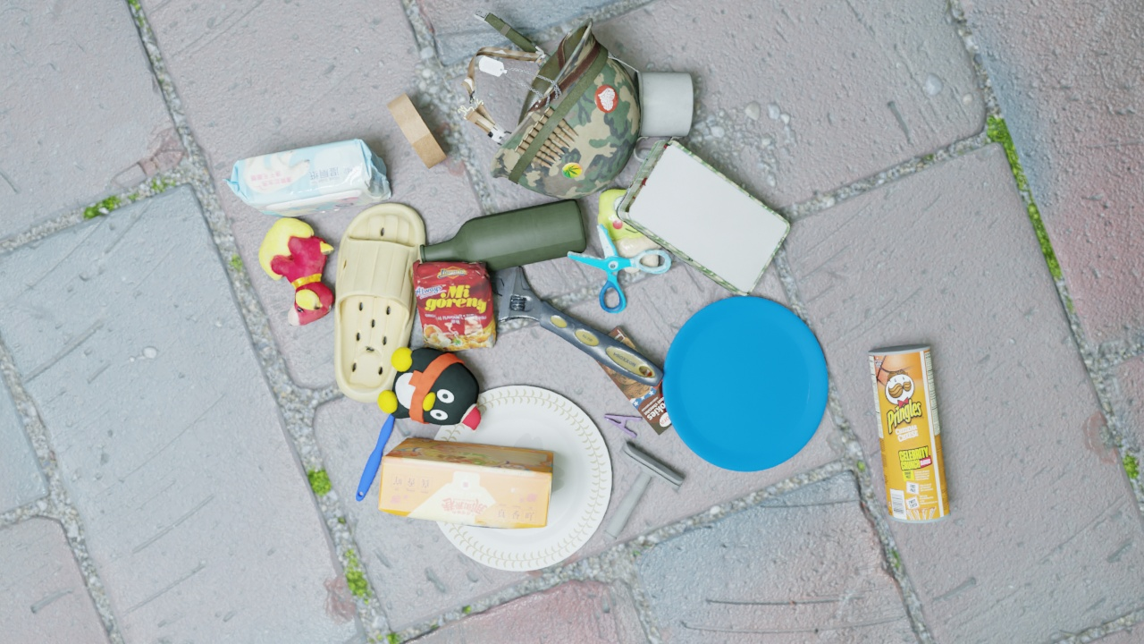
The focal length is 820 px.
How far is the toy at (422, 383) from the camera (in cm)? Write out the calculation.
Endpoints: (380, 393), (479, 393)
True size ~ 12.4 cm
Size in pixels = 479 - 380 = 99 px
Depth = focal length * true size / size in pixels = 820 * 12.4 / 99 = 102.7 cm
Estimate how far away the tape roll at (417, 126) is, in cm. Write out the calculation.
Endpoints: (395, 98), (437, 164)
True size ~ 9.8 cm
Size in pixels = sqrt((437 - 395)**2 + (164 - 98)**2) = 78 px
Depth = focal length * true size / size in pixels = 820 * 9.8 / 78 = 103.0 cm
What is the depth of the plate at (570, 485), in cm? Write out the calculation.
Endpoints: (524, 385), (524, 571)
True size ~ 24.4 cm
Size in pixels = 571 - 385 = 186 px
Depth = focal length * true size / size in pixels = 820 * 24.4 / 186 = 107.6 cm
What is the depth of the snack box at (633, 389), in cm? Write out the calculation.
Endpoints: (609, 334), (671, 421)
True size ~ 13.9 cm
Size in pixels = sqrt((671 - 609)**2 + (421 - 334)**2) = 107 px
Depth = focal length * true size / size in pixels = 820 * 13.9 / 107 = 106.5 cm
